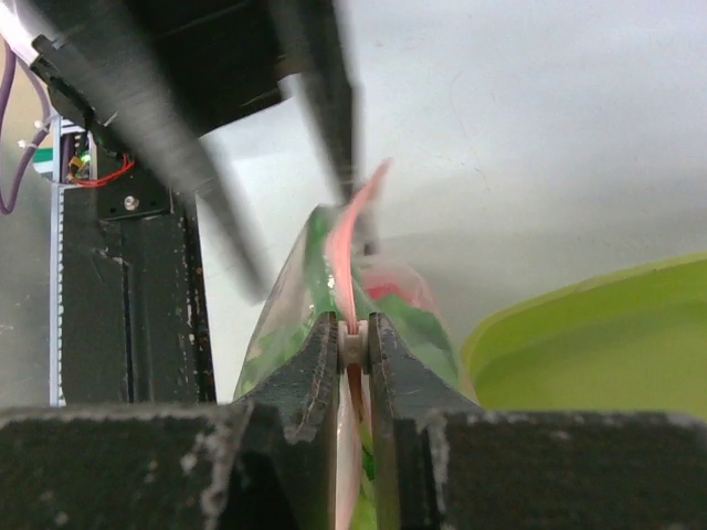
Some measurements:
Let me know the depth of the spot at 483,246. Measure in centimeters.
49.2 cm.
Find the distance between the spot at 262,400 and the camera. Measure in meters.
0.080 m.
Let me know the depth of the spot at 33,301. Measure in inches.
17.6 in.
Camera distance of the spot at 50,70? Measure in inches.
14.9 in.
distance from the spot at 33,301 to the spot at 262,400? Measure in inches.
18.4 in.
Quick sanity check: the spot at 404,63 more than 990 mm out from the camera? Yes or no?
No.
